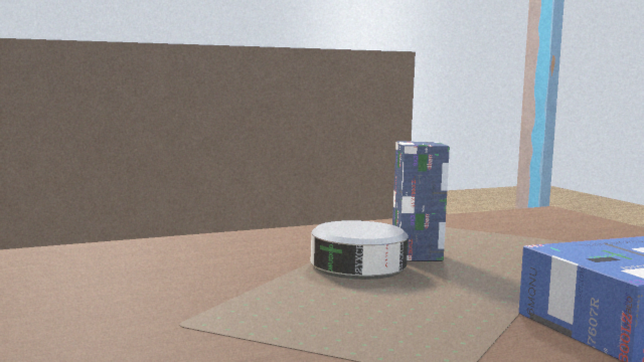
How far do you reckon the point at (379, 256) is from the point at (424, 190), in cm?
9.5 centimeters
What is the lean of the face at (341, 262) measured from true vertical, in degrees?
0 deg
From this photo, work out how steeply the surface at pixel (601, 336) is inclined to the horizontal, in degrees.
90 deg
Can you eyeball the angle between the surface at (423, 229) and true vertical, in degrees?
0 deg
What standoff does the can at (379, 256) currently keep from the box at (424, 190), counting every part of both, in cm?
0.6 centimeters
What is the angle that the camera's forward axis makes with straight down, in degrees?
81 deg
